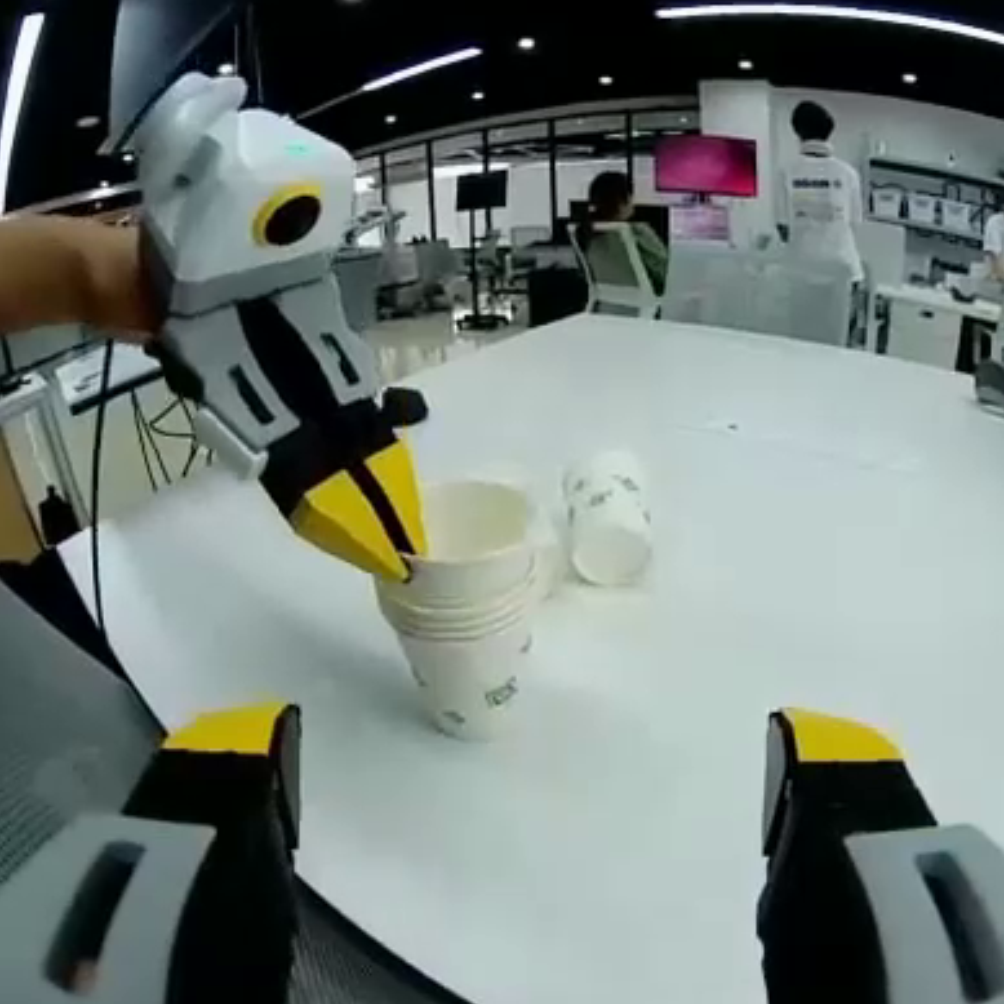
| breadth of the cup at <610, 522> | 5 cm |
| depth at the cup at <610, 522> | 35 cm |
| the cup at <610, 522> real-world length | 10 cm |
